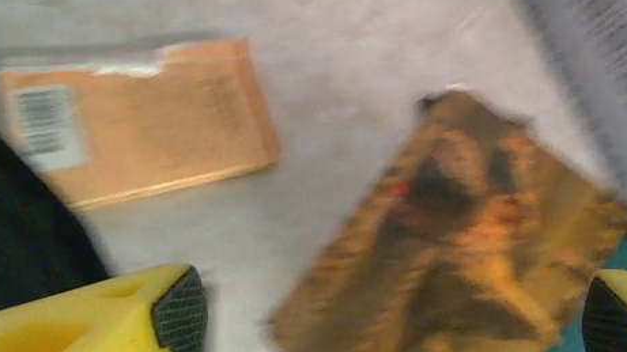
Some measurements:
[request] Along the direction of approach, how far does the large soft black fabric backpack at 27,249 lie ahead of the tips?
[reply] 10.8 centimetres from the fingertips.
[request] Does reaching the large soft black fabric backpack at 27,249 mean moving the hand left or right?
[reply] Left, as far as I can tell.
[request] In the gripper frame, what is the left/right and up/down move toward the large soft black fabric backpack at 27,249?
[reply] You'd move 16.0 centimetres to the left and 8.9 centimetres down.
